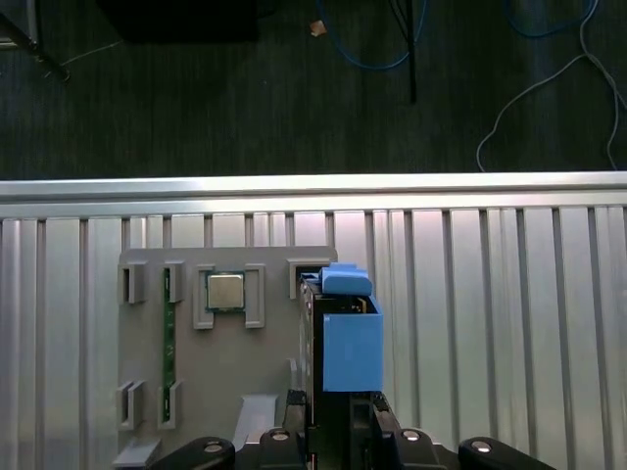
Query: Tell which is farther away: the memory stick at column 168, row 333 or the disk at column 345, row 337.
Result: the memory stick
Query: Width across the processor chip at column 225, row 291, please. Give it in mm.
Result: about 32mm
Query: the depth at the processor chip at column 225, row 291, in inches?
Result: about 13.9in
